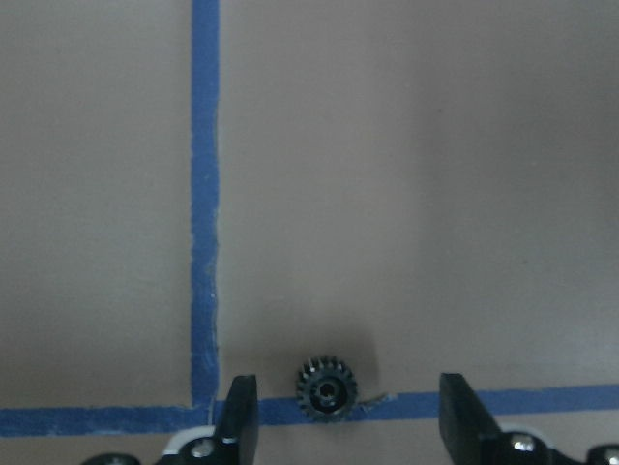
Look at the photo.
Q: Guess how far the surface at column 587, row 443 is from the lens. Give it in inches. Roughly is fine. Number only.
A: 7
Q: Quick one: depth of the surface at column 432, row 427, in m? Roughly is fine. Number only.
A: 0.17
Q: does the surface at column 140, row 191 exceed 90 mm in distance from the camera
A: yep
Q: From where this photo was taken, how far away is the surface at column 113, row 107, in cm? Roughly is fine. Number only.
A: 16
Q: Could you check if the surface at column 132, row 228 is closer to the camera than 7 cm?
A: nope
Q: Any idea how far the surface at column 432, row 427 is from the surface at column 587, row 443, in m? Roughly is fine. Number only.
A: 0.06
